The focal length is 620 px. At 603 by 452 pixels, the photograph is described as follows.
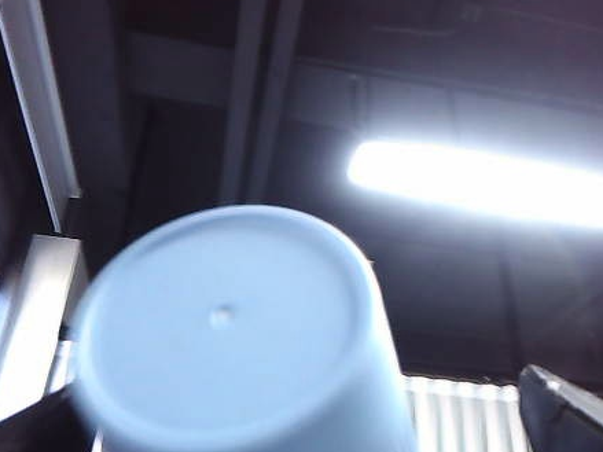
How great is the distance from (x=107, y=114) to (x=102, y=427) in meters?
2.74

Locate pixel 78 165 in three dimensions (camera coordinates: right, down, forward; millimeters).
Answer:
(-1021, -275, 2913)

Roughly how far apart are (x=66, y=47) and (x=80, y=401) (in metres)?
2.59

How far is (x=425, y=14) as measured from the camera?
2462 mm

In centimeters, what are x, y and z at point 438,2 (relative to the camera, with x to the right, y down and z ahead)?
(52.1, -84.7, 242.5)

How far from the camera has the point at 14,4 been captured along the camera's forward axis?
2.19 meters

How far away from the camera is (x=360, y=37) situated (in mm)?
2553

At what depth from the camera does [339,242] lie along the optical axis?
11.0 centimetres

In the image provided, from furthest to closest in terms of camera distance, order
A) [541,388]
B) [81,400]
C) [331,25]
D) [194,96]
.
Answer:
[194,96] → [331,25] → [541,388] → [81,400]

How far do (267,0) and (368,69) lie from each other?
0.55 m

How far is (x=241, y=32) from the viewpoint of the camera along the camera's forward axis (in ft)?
7.74

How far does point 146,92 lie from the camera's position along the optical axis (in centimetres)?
277.5

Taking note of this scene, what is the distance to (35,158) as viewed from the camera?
8.592 ft

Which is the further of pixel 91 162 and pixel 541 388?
pixel 91 162

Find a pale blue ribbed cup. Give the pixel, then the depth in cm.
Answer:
(247, 386), 9.2 cm

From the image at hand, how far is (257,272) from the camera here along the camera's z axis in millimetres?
107

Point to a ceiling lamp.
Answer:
(500, 184)

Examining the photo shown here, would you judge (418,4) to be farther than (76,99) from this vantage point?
No

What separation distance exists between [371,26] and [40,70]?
1296 mm
